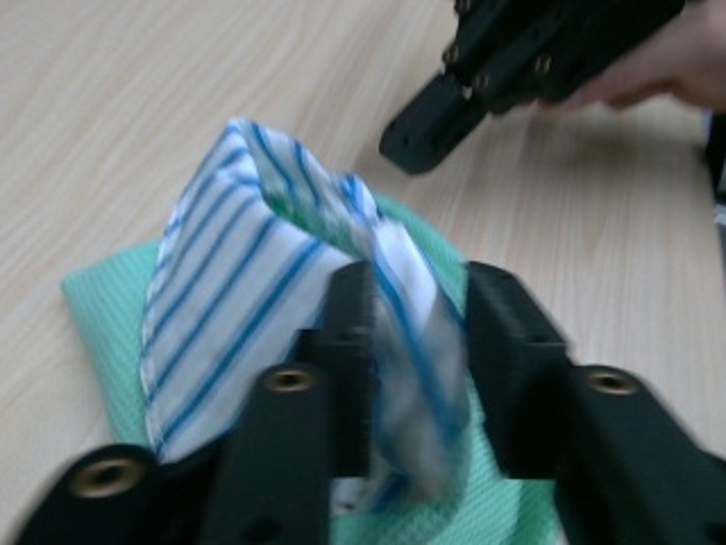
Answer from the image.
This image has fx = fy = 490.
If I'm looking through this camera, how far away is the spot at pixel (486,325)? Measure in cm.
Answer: 8.7
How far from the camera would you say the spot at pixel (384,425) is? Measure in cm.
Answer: 10.8
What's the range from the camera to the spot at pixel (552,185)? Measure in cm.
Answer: 25.6
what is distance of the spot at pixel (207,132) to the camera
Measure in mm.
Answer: 249
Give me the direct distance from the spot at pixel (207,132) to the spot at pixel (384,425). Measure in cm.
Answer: 19.3
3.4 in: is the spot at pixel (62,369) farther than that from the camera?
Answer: Yes
